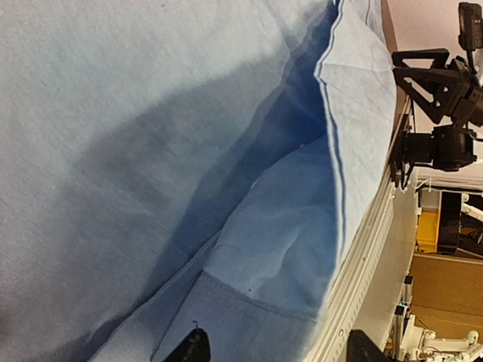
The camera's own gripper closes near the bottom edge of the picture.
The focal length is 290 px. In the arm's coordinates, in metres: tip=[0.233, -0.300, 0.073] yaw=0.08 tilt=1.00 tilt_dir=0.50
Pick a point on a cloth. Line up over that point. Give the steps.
Cloth: at (150, 99)
Going straight down, the gripper lands at: (177, 299)
Error right in the picture ~ -0.015 m
Error up in the picture ~ 0.092 m
Picture right, in the arm's axes = (cos(yaw), sin(yaw)) = (cos(0.08), sin(0.08)) = (0.997, 0.080)
Picture up, in the arm's axes = (-sin(yaw), cos(yaw)) = (-0.080, 0.997)
Move = error right * picture right + error up * picture up = -0.015 * (0.997, 0.080) + 0.092 * (-0.080, 0.997) = (-0.022, 0.091) m
Target = tip + move = (0.233, -0.300) + (-0.022, 0.091) = (0.211, -0.209) m
Distance to move = sqrt((-0.022)**2 + 0.091**2) = 0.094 m
Already lined up (within 0.02 m)? 0.094 >= 0.02, so no
